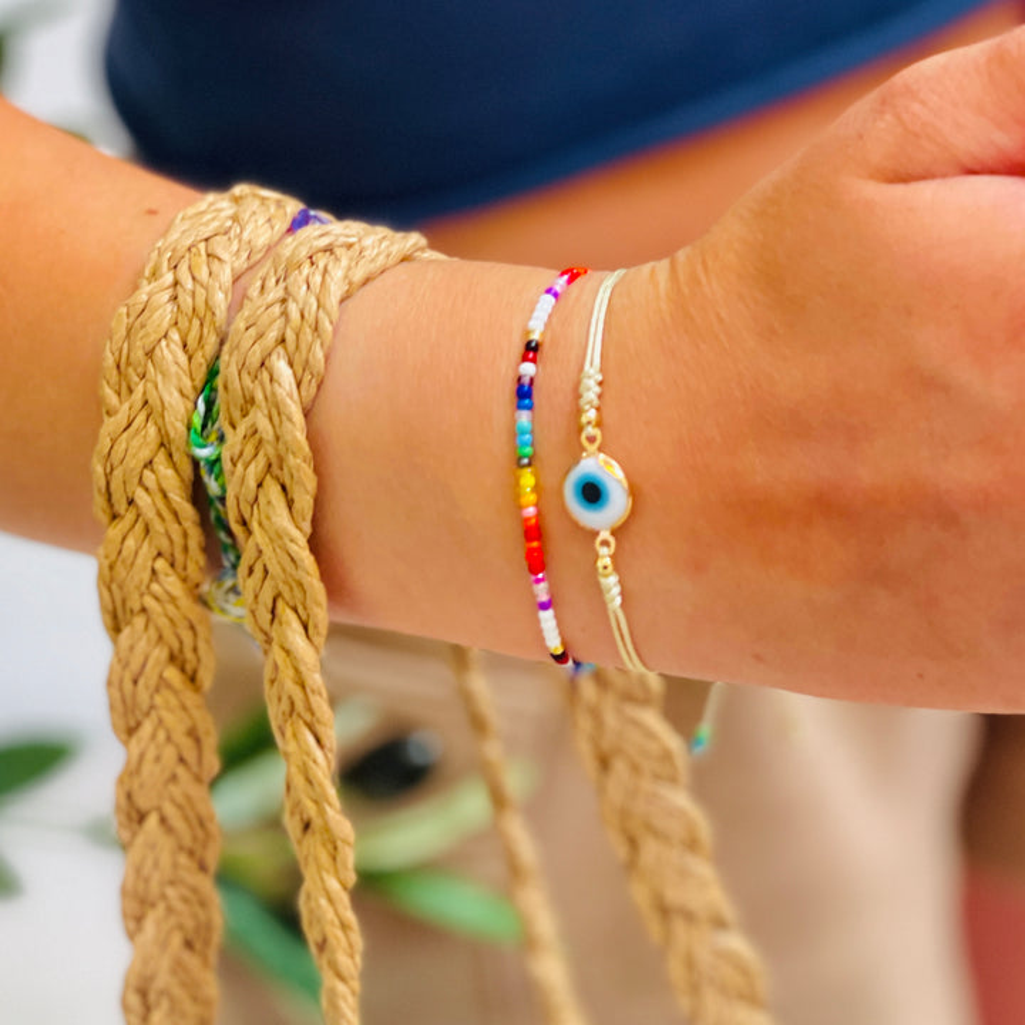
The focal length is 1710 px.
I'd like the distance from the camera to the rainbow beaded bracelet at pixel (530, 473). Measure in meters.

0.238 m

